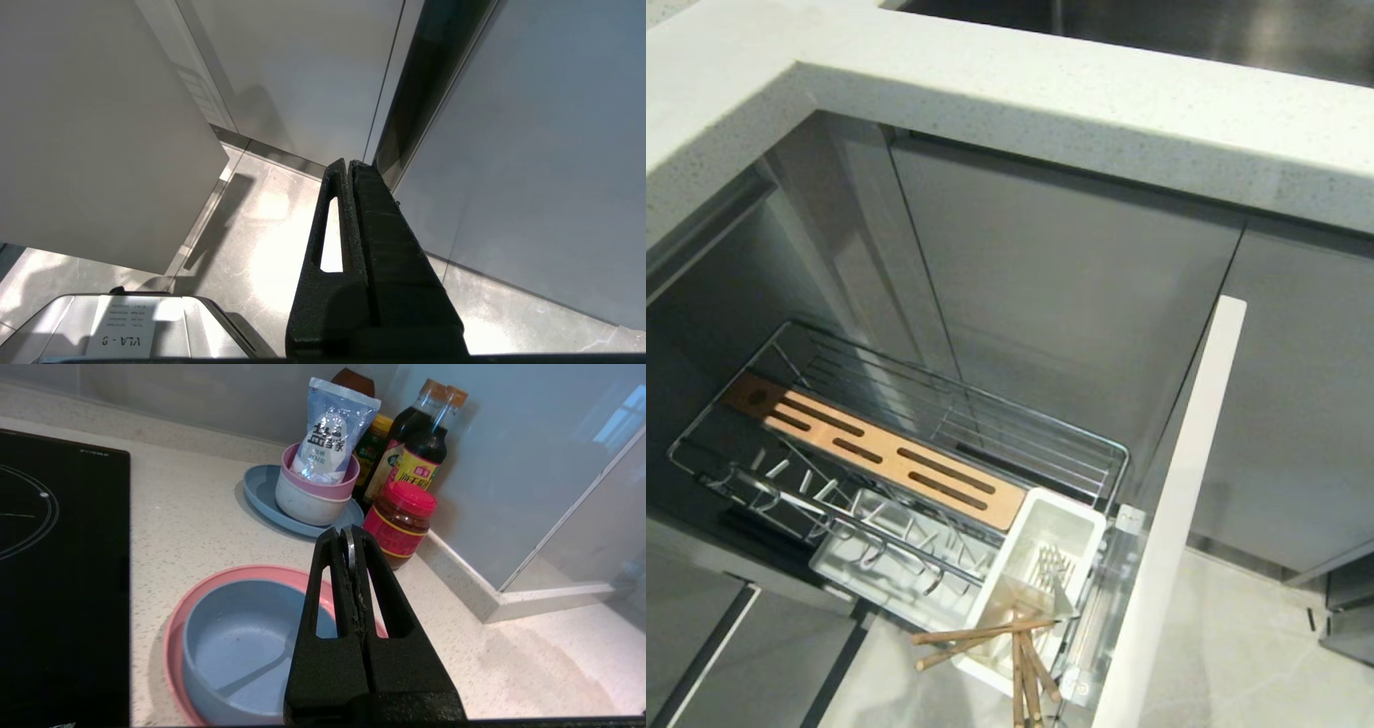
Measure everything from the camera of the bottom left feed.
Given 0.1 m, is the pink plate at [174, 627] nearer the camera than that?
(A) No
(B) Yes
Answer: A
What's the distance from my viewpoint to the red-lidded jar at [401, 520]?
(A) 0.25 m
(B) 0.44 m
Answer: B
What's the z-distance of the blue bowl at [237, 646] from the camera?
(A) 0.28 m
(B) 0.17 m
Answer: A
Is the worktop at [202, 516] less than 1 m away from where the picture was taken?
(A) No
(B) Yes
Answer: B
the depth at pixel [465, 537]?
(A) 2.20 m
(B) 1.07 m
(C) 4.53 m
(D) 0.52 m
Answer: D
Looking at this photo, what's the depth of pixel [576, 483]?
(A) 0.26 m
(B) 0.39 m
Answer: B
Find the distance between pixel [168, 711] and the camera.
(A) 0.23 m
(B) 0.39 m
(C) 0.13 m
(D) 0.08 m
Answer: A
